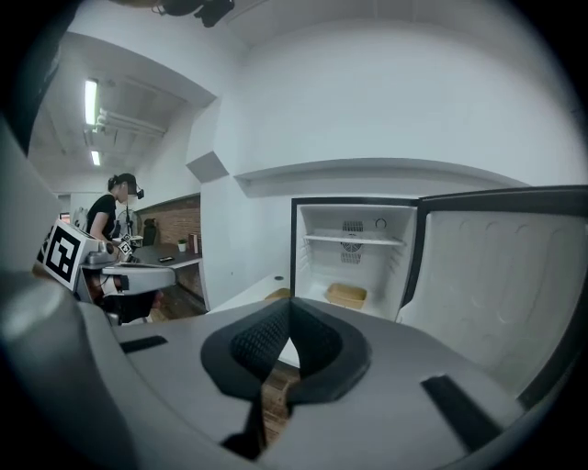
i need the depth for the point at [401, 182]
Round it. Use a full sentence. From where the picture was taken, the point at [401, 182] is about 66 centimeters away.
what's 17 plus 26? 17 plus 26 is 43.
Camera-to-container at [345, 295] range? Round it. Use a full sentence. Seen from the camera, the container at [345, 295] lies at a depth of 56 centimeters.
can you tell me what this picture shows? a wide fisheye view from a gripper facing a small open fridge in a white room, with a person in a black cap standing off to the left.
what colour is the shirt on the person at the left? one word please black
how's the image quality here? a bit soft, with dark fisheye edges
